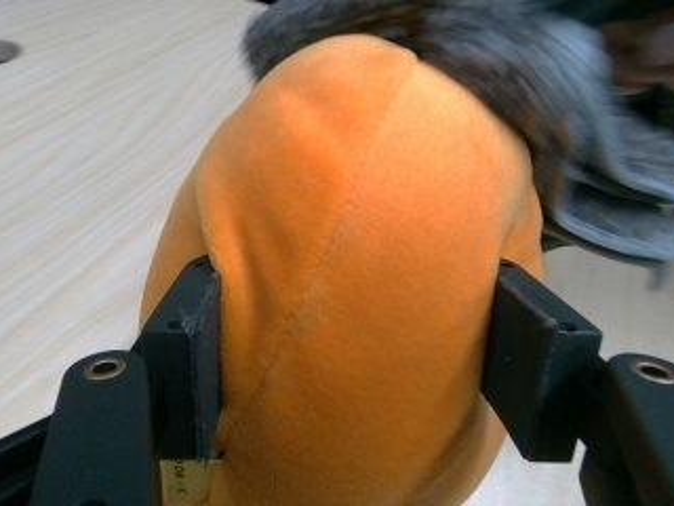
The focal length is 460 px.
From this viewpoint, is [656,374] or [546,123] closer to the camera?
[656,374]

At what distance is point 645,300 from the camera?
0.27 meters

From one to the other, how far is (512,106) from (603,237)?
7.8 centimetres

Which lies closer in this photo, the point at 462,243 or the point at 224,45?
the point at 462,243

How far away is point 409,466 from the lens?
0.283ft

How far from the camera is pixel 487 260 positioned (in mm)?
87

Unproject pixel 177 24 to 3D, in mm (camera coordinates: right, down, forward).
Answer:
(-152, -218, 426)

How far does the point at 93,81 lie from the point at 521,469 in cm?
37.2

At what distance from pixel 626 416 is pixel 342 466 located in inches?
1.83

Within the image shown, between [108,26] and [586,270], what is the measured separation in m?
0.44

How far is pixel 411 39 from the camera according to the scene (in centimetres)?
9.8

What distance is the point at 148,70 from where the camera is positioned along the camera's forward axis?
359 millimetres

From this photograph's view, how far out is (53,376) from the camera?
0.18 meters

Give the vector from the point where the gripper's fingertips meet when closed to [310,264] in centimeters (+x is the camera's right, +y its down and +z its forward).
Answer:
(-0.7, -0.6, -3.3)

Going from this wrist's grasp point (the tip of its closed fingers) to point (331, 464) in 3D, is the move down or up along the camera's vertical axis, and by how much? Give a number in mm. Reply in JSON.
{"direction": "down", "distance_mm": 31}

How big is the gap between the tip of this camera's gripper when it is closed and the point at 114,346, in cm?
13.5

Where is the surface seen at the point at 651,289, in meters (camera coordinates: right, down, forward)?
(0.181, 0.021, 0.274)

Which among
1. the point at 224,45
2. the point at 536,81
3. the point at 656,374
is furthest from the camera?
the point at 224,45

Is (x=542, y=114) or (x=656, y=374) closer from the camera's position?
(x=656, y=374)

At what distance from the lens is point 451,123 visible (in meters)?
0.09

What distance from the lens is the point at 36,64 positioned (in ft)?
1.12

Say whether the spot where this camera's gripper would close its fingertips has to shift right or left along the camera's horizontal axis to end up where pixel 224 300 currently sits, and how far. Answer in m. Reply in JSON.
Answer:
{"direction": "left", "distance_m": 0.024}

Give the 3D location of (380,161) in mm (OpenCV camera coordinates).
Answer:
(8, -16, 83)

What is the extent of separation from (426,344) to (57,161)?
27.4cm

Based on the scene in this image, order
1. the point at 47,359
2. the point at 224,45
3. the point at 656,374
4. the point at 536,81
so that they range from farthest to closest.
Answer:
the point at 224,45, the point at 47,359, the point at 536,81, the point at 656,374

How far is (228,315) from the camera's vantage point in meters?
0.09

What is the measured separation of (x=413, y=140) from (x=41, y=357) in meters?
0.18
